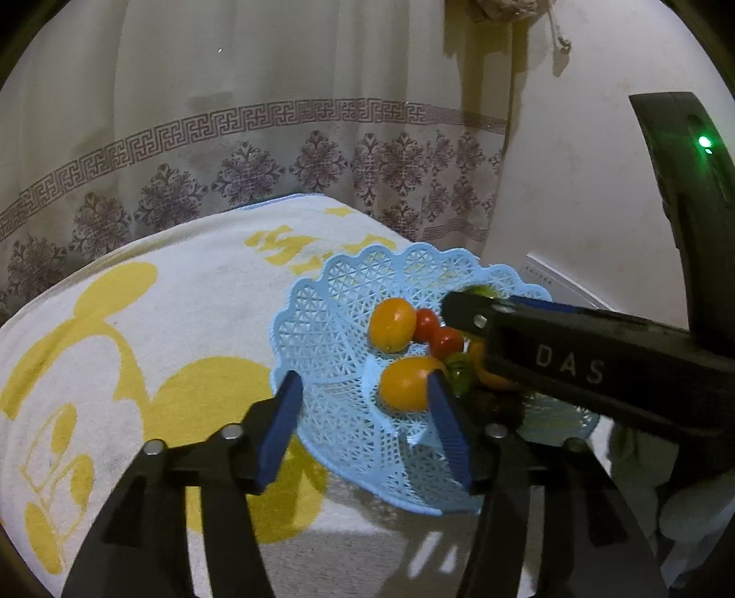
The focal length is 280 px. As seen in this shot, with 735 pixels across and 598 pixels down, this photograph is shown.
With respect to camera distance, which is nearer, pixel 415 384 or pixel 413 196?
pixel 415 384

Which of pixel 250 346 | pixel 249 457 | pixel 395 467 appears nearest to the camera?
pixel 249 457

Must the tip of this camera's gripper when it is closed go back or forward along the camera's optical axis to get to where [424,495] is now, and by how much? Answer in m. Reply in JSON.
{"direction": "back", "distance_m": 0.028}

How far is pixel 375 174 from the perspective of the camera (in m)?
0.521

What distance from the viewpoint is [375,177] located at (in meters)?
0.525

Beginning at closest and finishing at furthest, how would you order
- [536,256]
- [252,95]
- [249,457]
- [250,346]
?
[249,457]
[250,346]
[252,95]
[536,256]

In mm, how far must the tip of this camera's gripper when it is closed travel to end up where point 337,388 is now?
54

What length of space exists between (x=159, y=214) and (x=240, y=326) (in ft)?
1.161

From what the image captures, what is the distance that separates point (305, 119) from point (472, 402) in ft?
1.810

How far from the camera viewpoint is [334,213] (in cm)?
41.0

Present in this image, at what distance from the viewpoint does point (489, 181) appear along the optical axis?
0.821 metres

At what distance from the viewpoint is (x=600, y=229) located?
60.8 centimetres

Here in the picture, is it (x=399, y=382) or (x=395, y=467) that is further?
(x=399, y=382)

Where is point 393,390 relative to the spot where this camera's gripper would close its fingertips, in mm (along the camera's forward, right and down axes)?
(30, 17, 17)

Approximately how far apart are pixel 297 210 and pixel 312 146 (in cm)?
21.0

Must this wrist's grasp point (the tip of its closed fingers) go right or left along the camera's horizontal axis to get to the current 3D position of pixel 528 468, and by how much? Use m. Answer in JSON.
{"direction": "right", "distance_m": 0.045}

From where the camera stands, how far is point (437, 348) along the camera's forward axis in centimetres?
20.4

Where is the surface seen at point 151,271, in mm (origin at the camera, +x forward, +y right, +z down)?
(305, -291, -43)

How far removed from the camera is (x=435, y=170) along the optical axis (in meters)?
0.776

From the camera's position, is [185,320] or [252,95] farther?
[252,95]

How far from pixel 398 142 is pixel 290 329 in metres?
0.534

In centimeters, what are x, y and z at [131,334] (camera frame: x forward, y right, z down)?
(21.8, -24.2, 3.3)

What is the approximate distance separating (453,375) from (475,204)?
35.07 inches

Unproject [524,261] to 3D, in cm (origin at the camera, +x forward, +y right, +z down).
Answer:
(87.5, 56.2, -14.4)

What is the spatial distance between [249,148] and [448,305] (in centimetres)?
48.8

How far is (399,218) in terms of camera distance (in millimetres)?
654

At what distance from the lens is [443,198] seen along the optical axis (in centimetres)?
86.6
